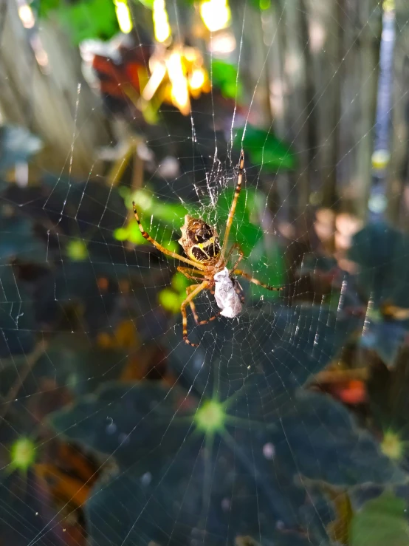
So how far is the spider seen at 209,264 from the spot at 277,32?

6.0 centimeters.

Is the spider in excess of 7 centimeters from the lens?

Yes.

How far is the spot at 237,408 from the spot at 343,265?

4.5 centimeters.

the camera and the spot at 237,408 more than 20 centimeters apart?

No.

